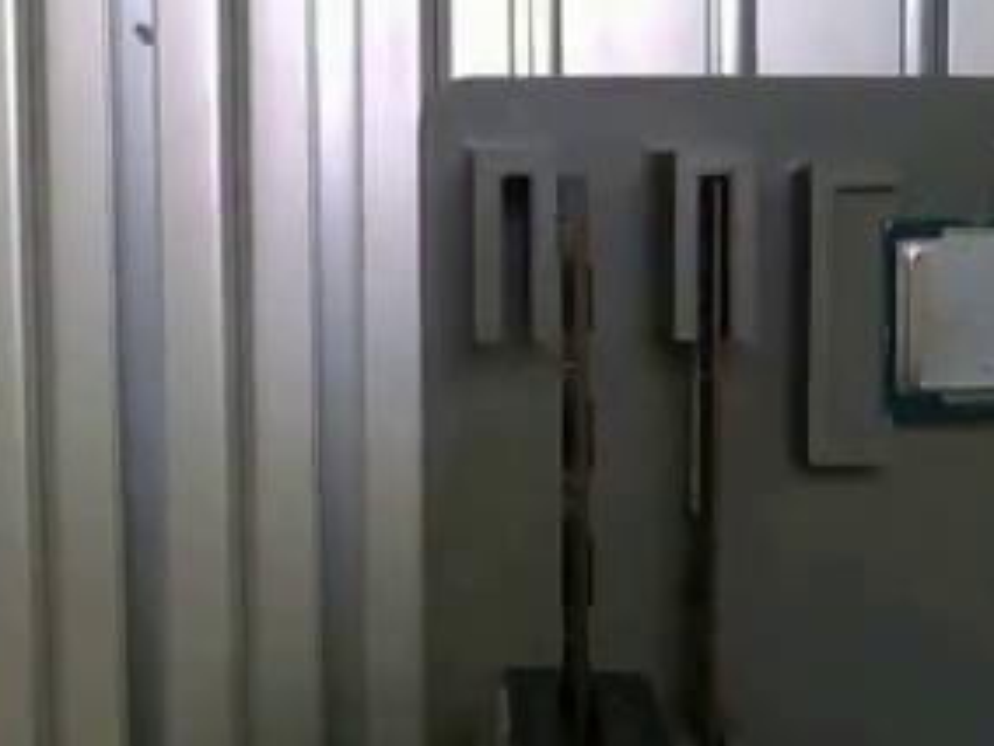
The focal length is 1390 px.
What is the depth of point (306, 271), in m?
0.274
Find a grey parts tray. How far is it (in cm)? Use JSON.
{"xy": [967, 604], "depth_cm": 27.5}
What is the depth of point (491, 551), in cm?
27.2
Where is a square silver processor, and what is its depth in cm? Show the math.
Location: (974, 288)
Opposite edges: (978, 229), (978, 397)
Span in pixels = 397 - 229 = 168 px
Actual span ≈ 3.2 cm
Depth = focal length · actual span / span in pixels = 1390 · 3.2 / 168 = 26.5 cm
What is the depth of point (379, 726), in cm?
27.9
